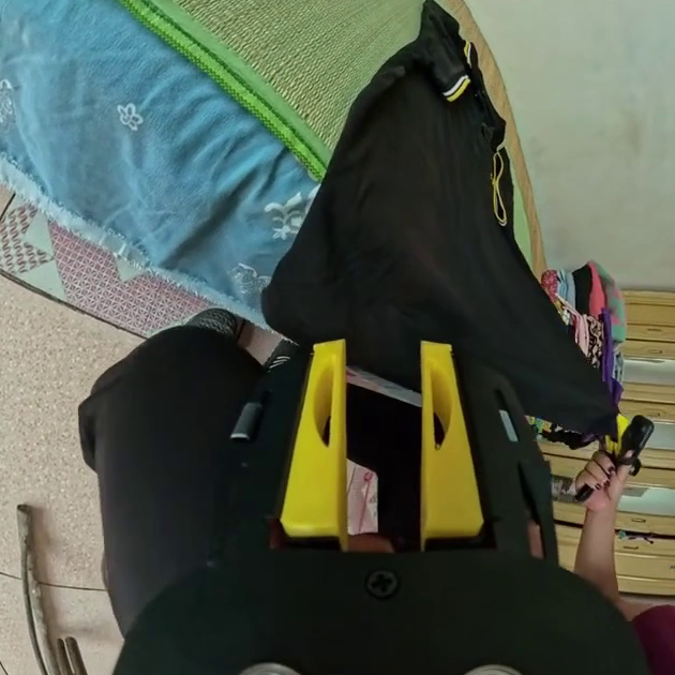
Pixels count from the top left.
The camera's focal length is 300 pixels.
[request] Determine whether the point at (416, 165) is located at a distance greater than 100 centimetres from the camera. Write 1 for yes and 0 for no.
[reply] 0
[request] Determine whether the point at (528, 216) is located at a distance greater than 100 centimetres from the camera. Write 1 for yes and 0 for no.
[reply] 1
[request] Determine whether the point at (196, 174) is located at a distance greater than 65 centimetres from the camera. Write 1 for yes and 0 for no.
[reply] 0
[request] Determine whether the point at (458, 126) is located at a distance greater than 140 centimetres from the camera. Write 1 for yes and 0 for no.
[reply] 0
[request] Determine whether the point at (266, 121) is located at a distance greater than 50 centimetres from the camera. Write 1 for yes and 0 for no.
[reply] 0
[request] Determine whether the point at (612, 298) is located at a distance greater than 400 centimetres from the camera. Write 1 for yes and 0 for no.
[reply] 0
